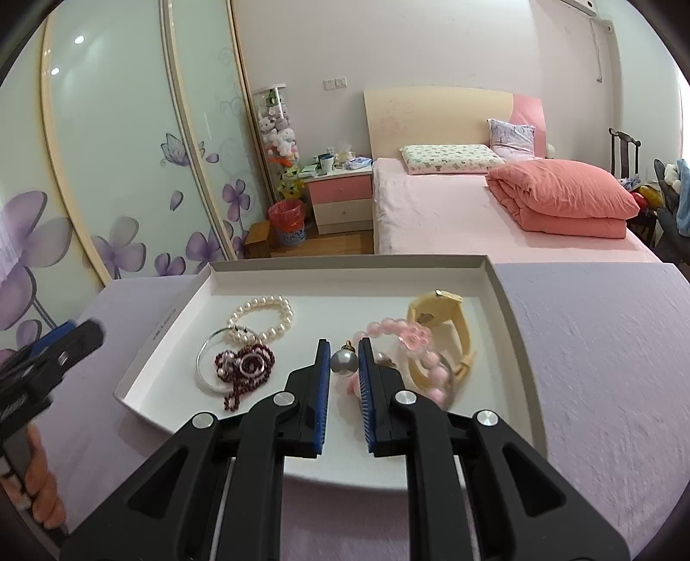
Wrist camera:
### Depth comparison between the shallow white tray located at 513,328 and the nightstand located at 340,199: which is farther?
The nightstand is the more distant one.

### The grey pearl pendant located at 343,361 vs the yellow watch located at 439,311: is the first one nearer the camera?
Yes

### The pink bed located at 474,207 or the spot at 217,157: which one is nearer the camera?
It looks like the pink bed located at 474,207 is nearer.

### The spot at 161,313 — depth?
It's 29.5 centimetres away.

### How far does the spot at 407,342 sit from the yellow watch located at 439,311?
My estimate is 5.1 centimetres.

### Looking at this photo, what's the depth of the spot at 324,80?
The depth is 155.2 centimetres.

